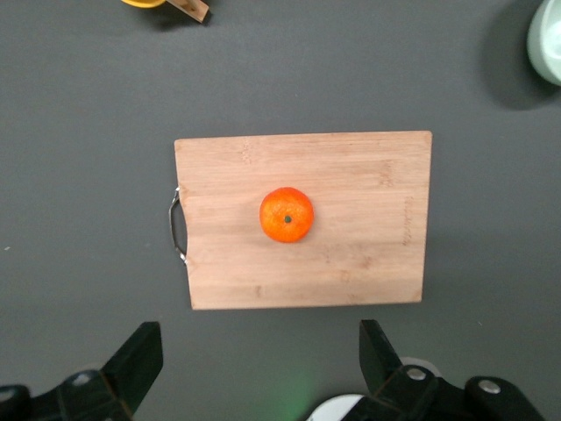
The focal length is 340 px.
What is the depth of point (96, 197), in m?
0.46
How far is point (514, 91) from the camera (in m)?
0.43
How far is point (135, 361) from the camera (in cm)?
12.4
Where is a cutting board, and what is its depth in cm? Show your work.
Position in the image: (365, 180)
Edge pixels: (186, 224), (426, 216)
Span in the image = √((426 - 186)² + (224 - 216)²) = 240 px
Real span ≈ 32.3 cm
Distance = focal length · real span / span in the image = 340 · 32.3 / 240 = 45.8 cm
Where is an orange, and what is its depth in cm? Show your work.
Position in the image: (287, 210)
Edge pixels: (286, 187), (286, 242)
Span in the image = 242 - 187 = 55 px
Real span ≈ 6.8 cm
Distance = focal length · real span / span in the image = 340 · 6.8 / 55 = 42.0 cm
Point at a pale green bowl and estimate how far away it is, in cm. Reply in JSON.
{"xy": [544, 35], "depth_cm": 40.6}
